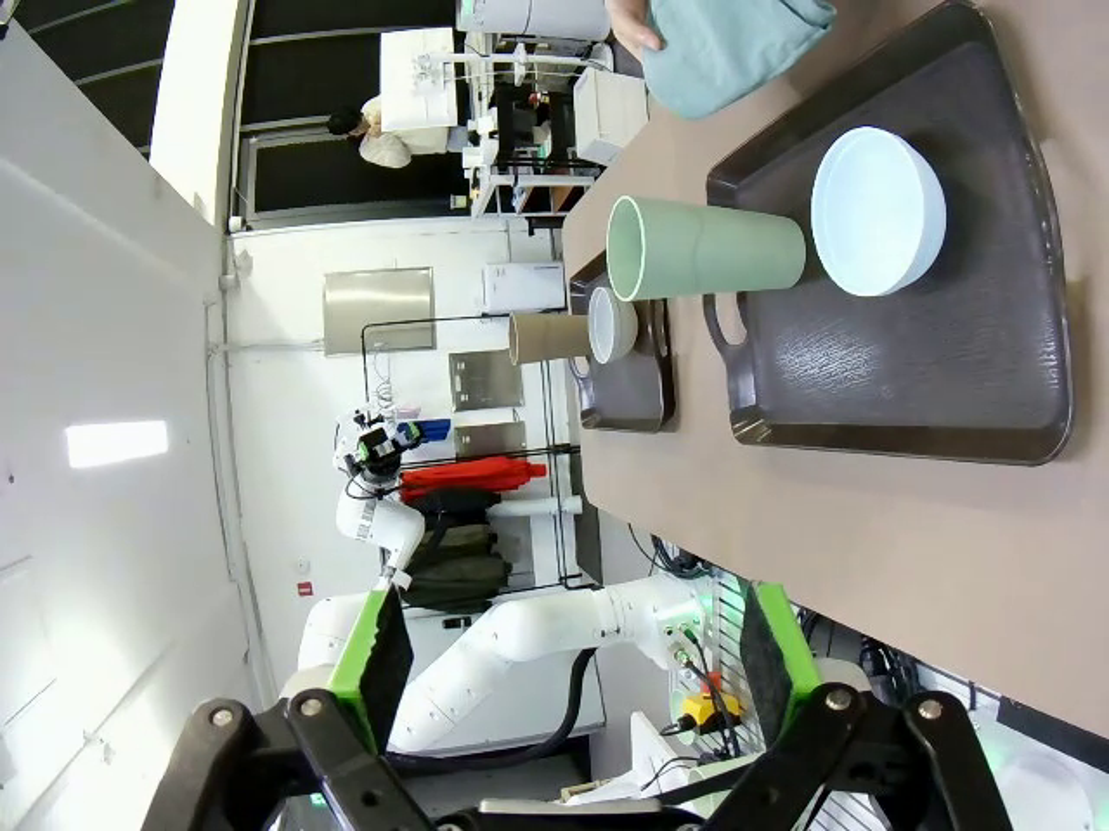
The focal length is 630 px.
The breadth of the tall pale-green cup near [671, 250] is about 7 centimetres.
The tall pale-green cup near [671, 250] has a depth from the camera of 46 centimetres.
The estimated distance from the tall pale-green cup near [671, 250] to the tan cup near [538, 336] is 55 centimetres.
